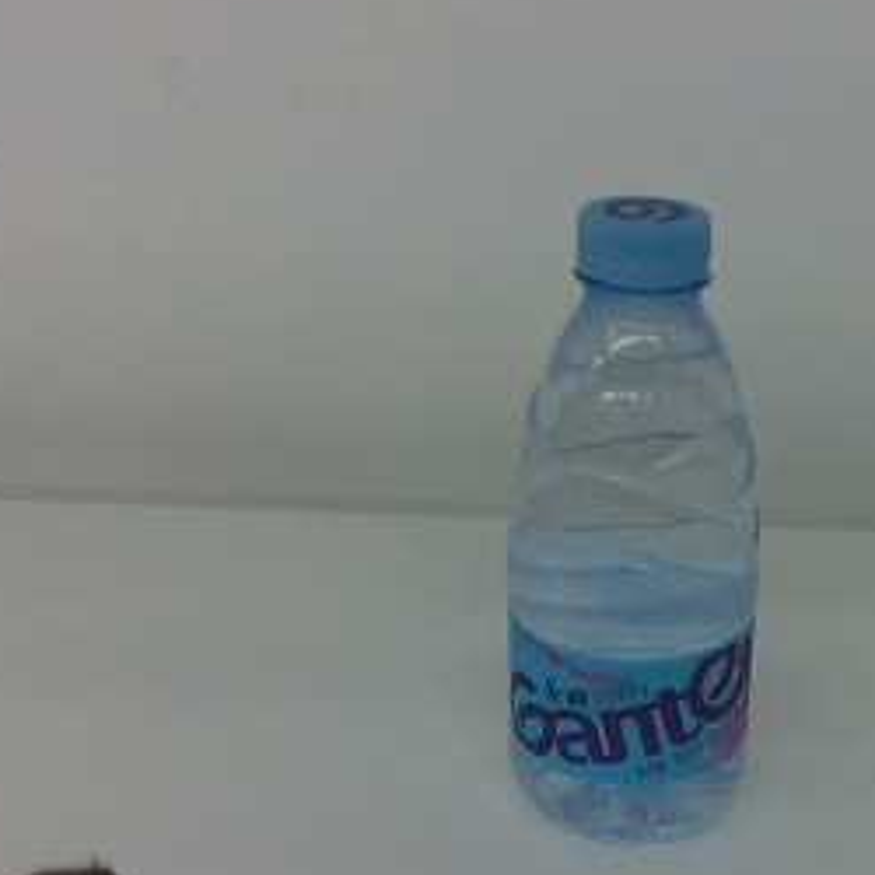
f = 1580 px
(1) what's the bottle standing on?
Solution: a pale flat surface
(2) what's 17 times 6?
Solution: 102
(3) What is the longest measurement of the bottle at (635, 523)?
Solution: 16.8 centimetres.
(4) Could you tell me the width of the bottle at (635, 523)?
Solution: 6.2 centimetres.
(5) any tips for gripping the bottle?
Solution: Grip it gently around the middle and keep it upright, since thin plastic can crumple.
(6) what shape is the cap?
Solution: It's a short cylinder with a flat round top.
(7) Could you estimate how far the bottle at (635, 523) is from the camera?
Solution: 38.9 centimetres.
